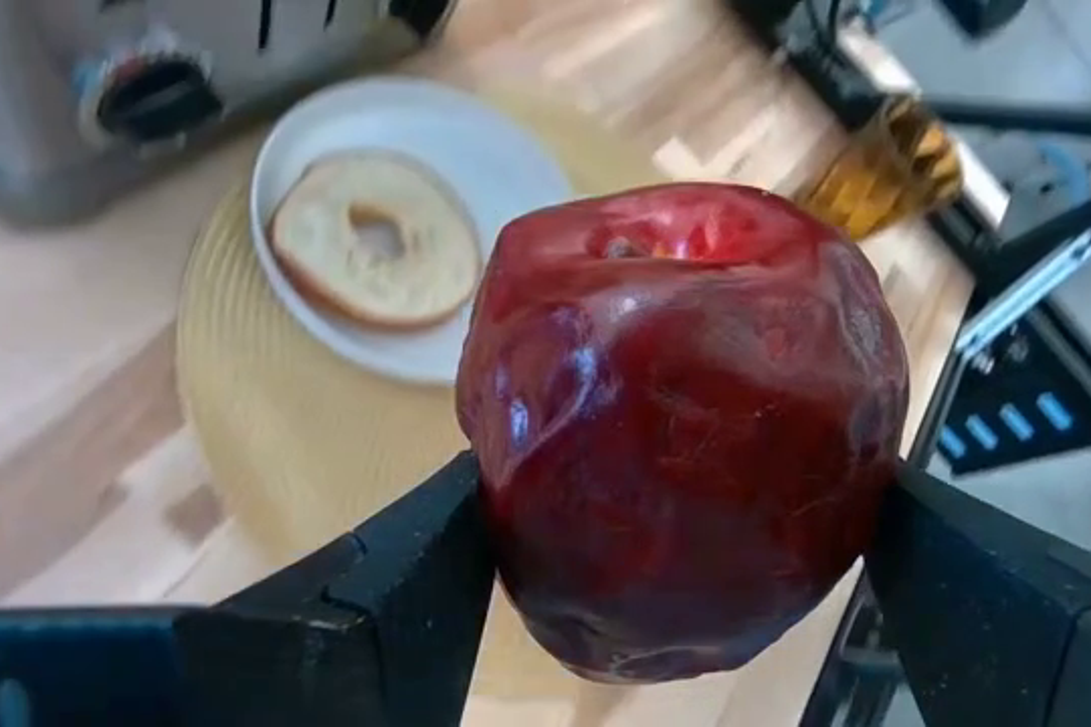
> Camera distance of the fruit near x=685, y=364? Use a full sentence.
From the viewpoint of this photo, the fruit near x=685, y=364 is 74mm away.
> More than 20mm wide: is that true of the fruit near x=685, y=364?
yes
